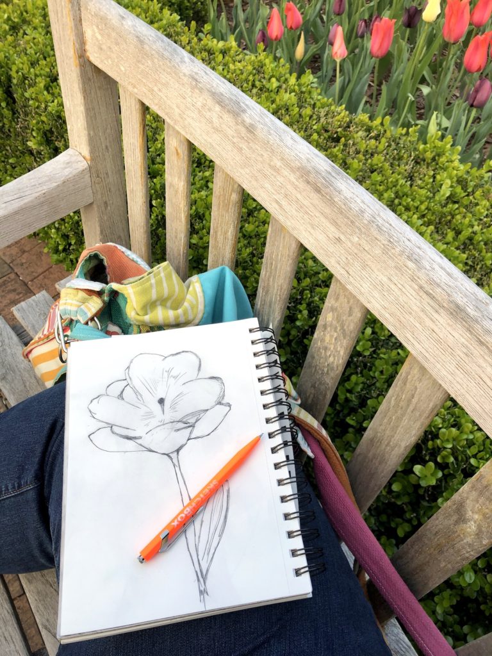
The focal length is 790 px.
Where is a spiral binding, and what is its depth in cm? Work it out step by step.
Position in the image: (289, 444)
Opposite edges: (261, 328), (312, 574)
Size in the image = √((312 - 261)² + (574 - 328)²) = 251 px
True size ≈ 19.0 cm
Depth = focal length · true size / size in the image = 790 · 19.0 / 251 = 59.8 cm
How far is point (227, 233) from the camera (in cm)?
67.9
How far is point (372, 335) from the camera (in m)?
0.856
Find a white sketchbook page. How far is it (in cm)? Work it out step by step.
Position in the image: (154, 496)
Opposite edges: (143, 622), (190, 328)
Size in the image = √((190 - 143)² + (622 - 328)²) = 298 px
True size ≈ 20.7 cm
Depth = focal length · true size / size in the image = 790 · 20.7 / 298 = 54.9 cm
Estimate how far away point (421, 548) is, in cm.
61.8
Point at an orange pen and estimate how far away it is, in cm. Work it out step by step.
Position in the image: (194, 506)
Opposite edges: (141, 562), (258, 435)
Size in the image = √((258 - 141)² + (562 - 435)²) = 173 px
True size ≈ 11.9 cm
Depth = focal length · true size / size in the image = 790 · 11.9 / 173 = 54.3 cm
